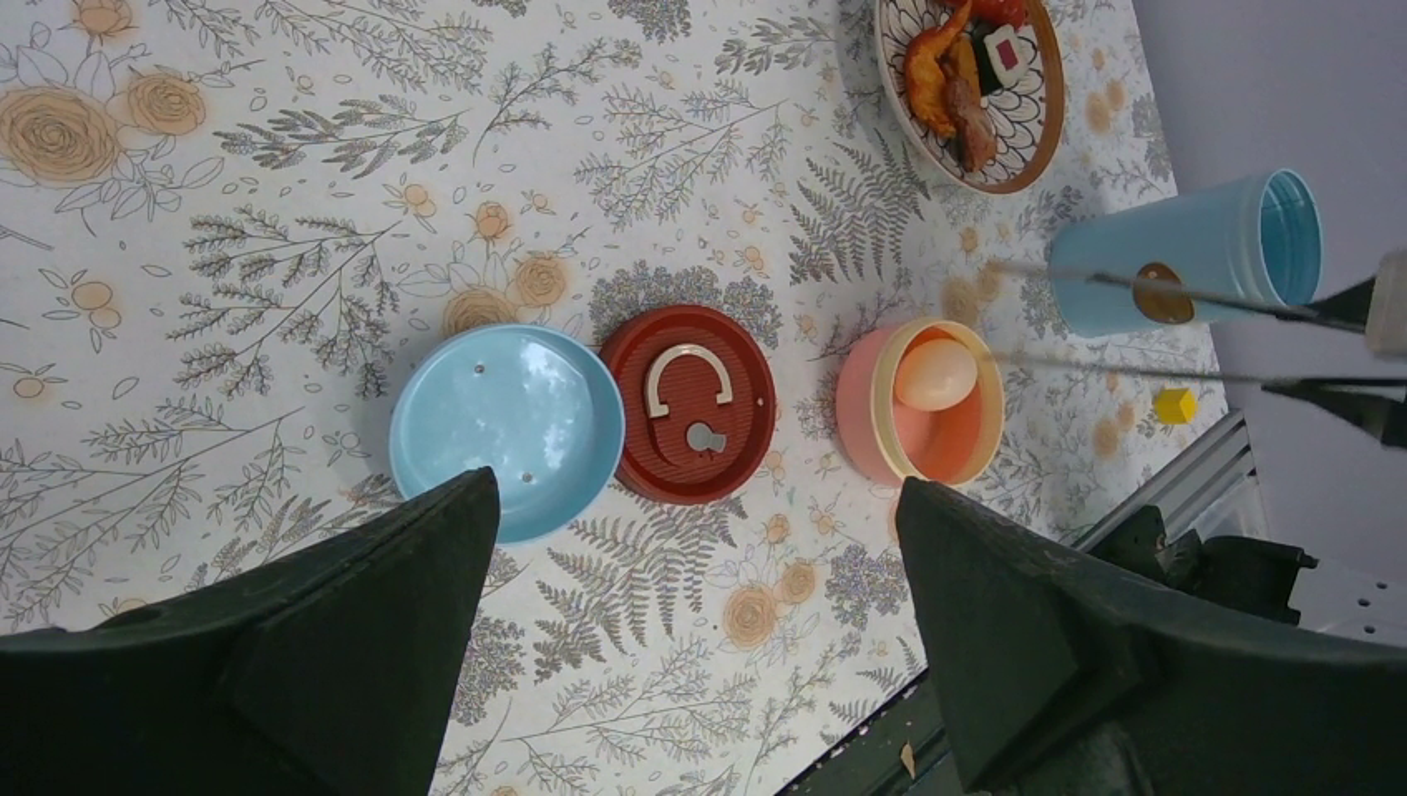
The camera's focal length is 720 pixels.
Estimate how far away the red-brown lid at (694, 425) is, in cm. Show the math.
Actual size ≈ 11.3 cm
Endpoints: (678, 305), (705, 501)
Size in the image = √((705 - 678)² + (501 - 305)²) = 198 px
Depth = focal length × actual size / size in the image = 720 × 11.3 / 198 = 41.1 cm
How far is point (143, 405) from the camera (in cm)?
29.6
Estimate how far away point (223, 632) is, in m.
0.068
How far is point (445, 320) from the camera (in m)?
0.360
